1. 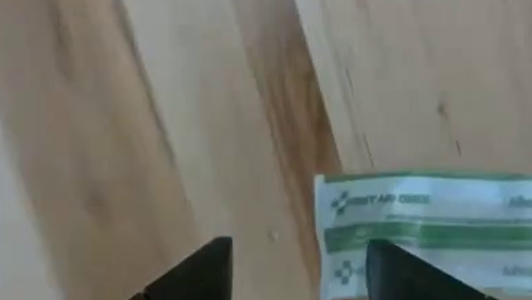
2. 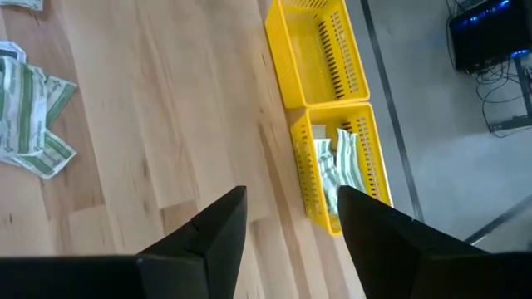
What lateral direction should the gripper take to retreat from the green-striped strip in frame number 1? left
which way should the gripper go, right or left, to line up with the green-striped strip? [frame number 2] left
